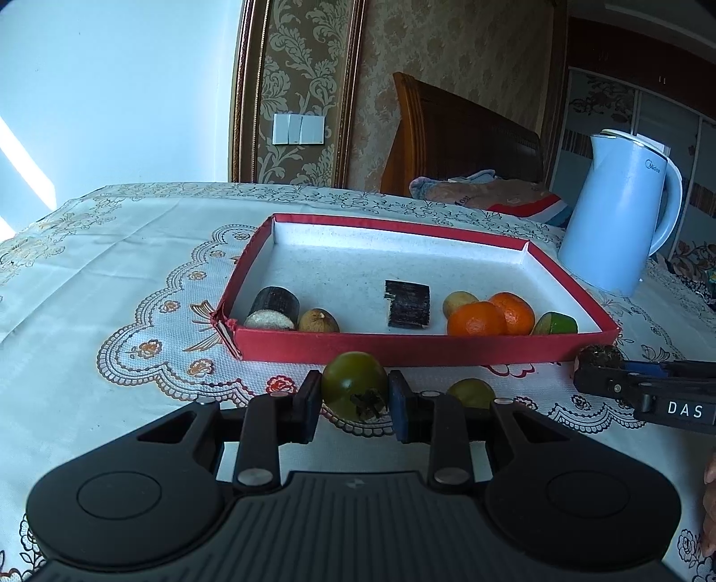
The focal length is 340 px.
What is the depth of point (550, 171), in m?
2.779
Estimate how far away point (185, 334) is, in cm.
21.4
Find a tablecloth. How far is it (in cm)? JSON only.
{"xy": [112, 277], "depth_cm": 25.9}
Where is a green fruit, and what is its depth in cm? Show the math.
Location: (354, 391)
Edges: (355, 351), (355, 421)
Apparent span = 421 − 351 = 70 px
Physical span ≈ 3.0 cm
Distance = focal length × physical span / apparent span = 340 × 3.0 / 70 = 14.6 cm
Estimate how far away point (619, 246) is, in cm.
35.4
